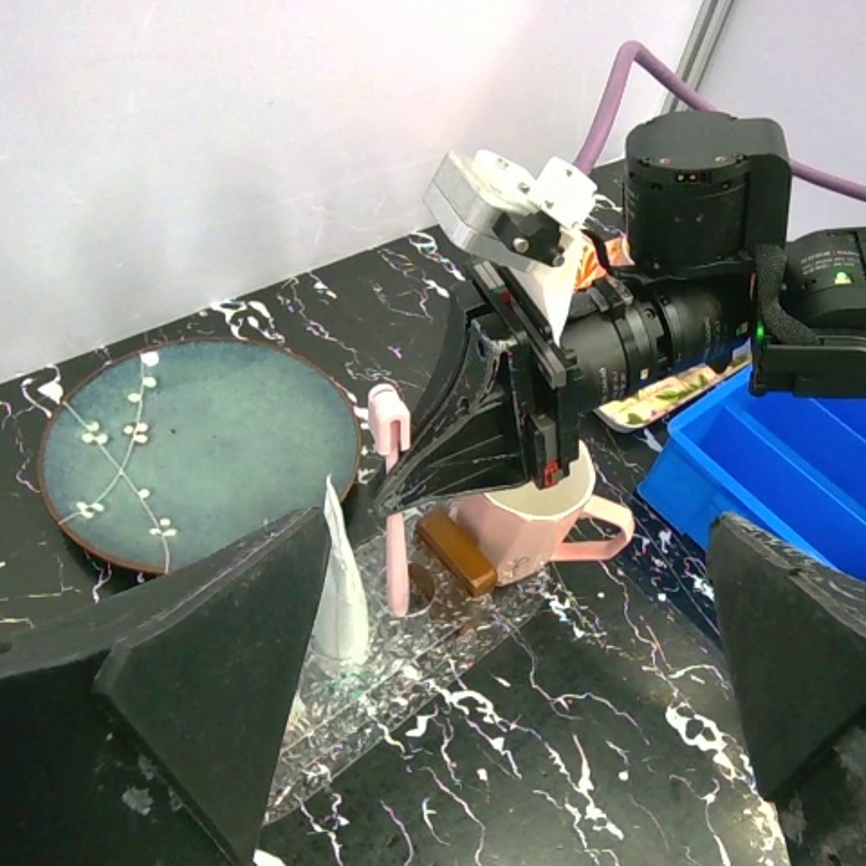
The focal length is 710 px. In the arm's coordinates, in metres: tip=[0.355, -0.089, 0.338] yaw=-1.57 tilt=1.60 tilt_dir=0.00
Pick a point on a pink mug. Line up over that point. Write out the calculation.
Pink mug: pixel (522, 524)
Spot straight below the gripper: (398, 859)
Offset right in the image ~ 0.045 m
Offset up in the image ~ 0.157 m
Image right, in the arm's axes = (cos(yaw), sin(yaw)) = (cos(-1.57), sin(-1.57)) = (0.001, -1.000)
Image up, in the arm's axes = (-sin(yaw), cos(yaw)) = (1.000, 0.001)
Move = offset right * image right + offset up * image up = 0.045 * (0.001, -1.000) + 0.157 * (1.000, 0.001) = (0.157, -0.045) m
New position = tip + move = (0.355, -0.089) + (0.157, -0.045) = (0.512, -0.134) m
Length of the move = sqrt(0.157**2 + (-0.045)**2) = 0.163 m
Already lined up (within 0.02 m)? 0.163 >= 0.02, so no
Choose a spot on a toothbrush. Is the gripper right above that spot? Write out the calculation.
Toothbrush: pixel (388, 419)
Spot straight below the gripper: (398, 859)
Offset right in the image ~ -0.037 m
Offset up in the image ~ 0.133 m
Image right, in the arm's axes = (cos(yaw), sin(yaw)) = (cos(-1.57), sin(-1.57)) = (0.001, -1.000)
Image up, in the arm's axes = (-sin(yaw), cos(yaw)) = (1.000, 0.001)
Move = offset right * image right + offset up * image up = -0.037 * (0.001, -1.000) + 0.133 * (1.000, 0.001) = (0.133, 0.037) m
New position = tip + move = (0.355, -0.089) + (0.133, 0.037) = (0.488, -0.052) m
Length of the move = sqrt(0.133**2 + 0.037**2) = 0.138 m
Lined up (within 0.02 m)? 0.138 >= 0.02, so no
